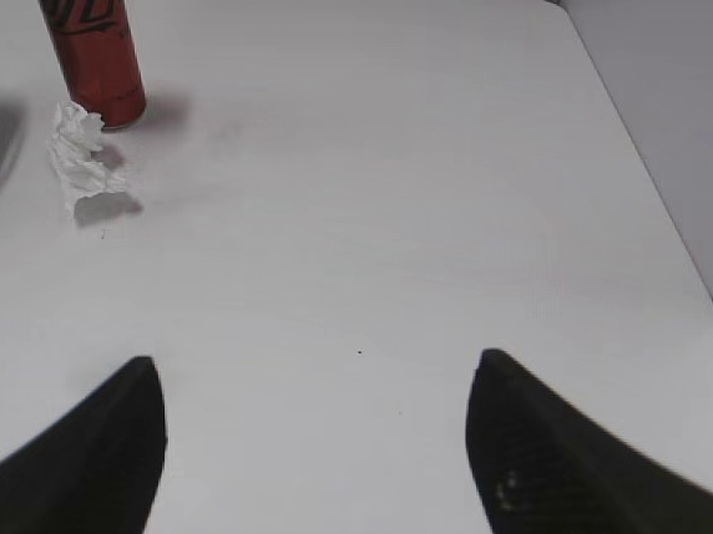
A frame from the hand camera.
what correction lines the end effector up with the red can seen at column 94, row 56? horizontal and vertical About 5.9 in to the left and 1.4 in up.
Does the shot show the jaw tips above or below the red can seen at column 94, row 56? The jaw tips appear below the red can seen at column 94, row 56 in the shot.
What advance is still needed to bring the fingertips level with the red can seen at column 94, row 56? Approx. 14.1 in.
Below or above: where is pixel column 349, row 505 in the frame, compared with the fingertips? In the frame, pixel column 349, row 505 is below the fingertips.
